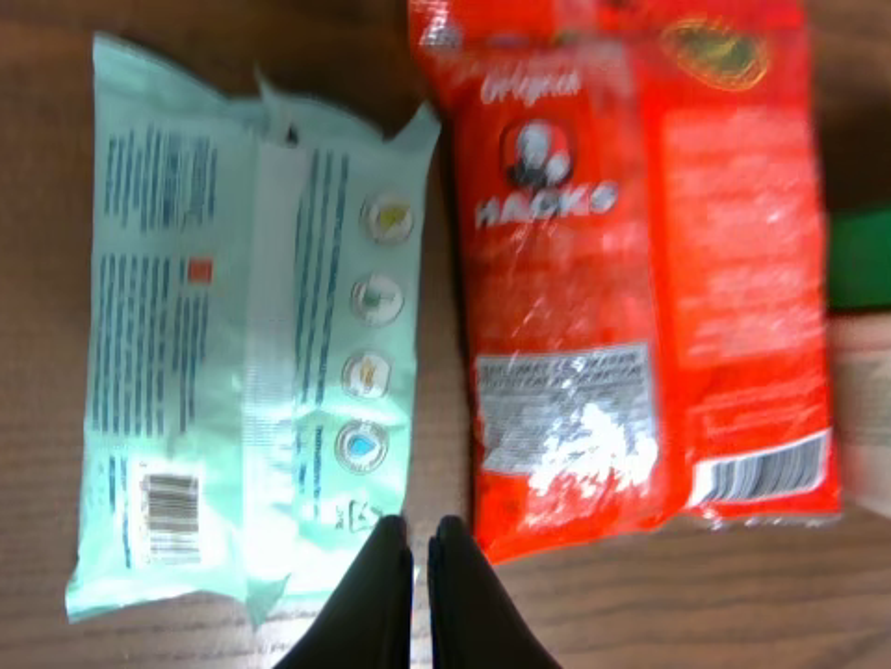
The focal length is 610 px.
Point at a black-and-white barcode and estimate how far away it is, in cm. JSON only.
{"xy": [778, 472], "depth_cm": 16.0}
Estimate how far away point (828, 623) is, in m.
0.203
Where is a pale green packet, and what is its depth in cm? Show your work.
Pixel: (190, 528)
Edge pixels: (181, 593), (205, 88)
Size in pixels = sqrt((205 - 181)**2 + (593 - 88)**2) = 506 px
Actual size ~ 12.2 cm
Distance = focal length * actual size / size in pixels = 610 * 12.2 / 506 = 14.7 cm
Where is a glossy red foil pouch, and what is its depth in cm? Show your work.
Pixel: (639, 220)
Edge pixels: (464, 280), (821, 235)
Size in pixels = sqrt((821 - 464)**2 + (280 - 235)**2) = 360 px
Actual size ~ 9.1 cm
Distance = focal length * actual size / size in pixels = 610 * 9.1 / 360 = 15.4 cm
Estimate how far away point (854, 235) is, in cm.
15.2
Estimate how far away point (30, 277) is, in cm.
14.8
